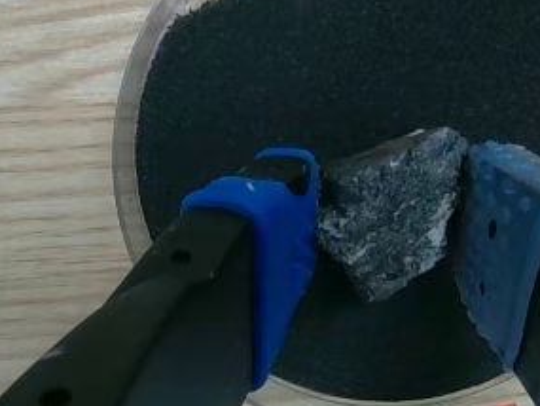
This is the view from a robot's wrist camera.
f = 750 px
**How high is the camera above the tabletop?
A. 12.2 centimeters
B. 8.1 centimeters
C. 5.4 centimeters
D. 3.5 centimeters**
A.

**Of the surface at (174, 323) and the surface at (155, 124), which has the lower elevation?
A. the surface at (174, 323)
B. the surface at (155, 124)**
B.

